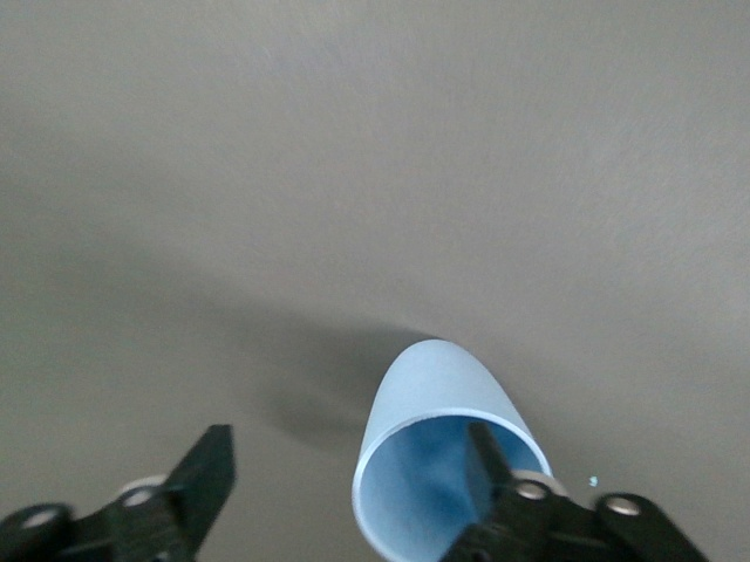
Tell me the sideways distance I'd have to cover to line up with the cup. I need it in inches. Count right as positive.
1.0
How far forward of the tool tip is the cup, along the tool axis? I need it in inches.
1.4
